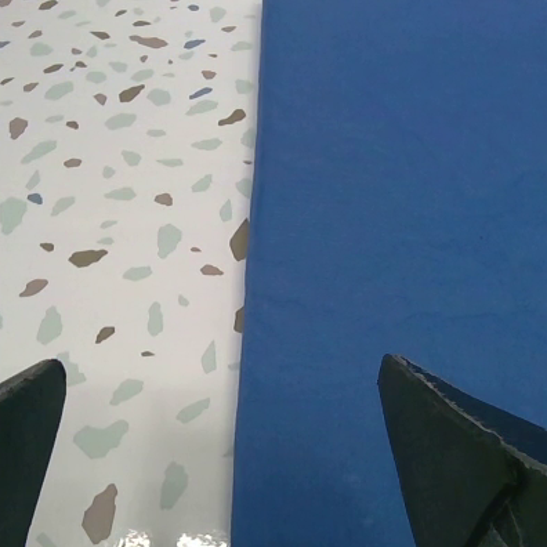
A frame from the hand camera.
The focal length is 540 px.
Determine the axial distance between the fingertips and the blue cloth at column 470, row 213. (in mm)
121 millimetres.

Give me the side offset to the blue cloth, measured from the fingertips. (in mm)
Right: 117 millimetres.

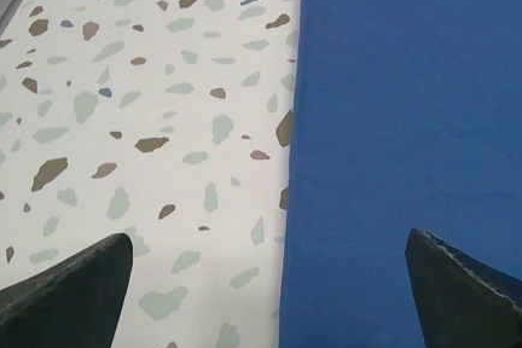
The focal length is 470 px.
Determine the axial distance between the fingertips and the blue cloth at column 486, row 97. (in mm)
127 millimetres.

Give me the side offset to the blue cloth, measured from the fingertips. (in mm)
Right: 118 millimetres.

